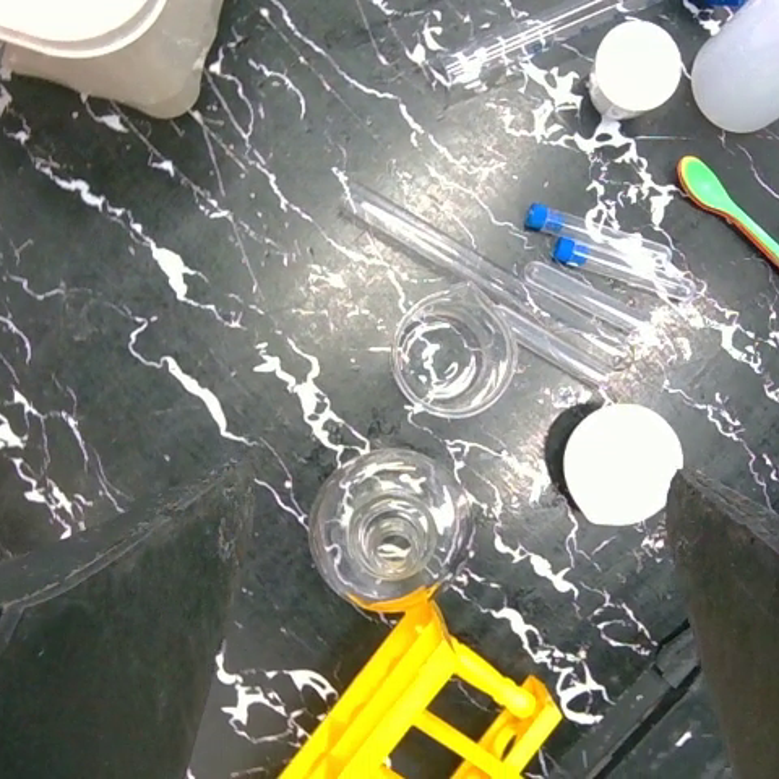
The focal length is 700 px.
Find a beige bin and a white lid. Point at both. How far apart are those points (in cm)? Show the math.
Beige bin: pixel (72, 41), depth ≈ 22.4 cm
White lid: pixel (620, 461), depth ≈ 37.8 cm
Gap in the image plane ≈ 25.8 cm
Depth gap = 37.8 − 22.4 = 15.4 cm
Straight-line distance = √(gap in the image plane² + depth gap²) = √(25.8² + 15.4²) = 30.0 cm
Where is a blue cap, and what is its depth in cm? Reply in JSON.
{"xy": [563, 252], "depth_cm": 38.4}
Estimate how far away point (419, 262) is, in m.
0.38
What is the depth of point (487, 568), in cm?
39.2
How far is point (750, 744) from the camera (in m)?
0.11
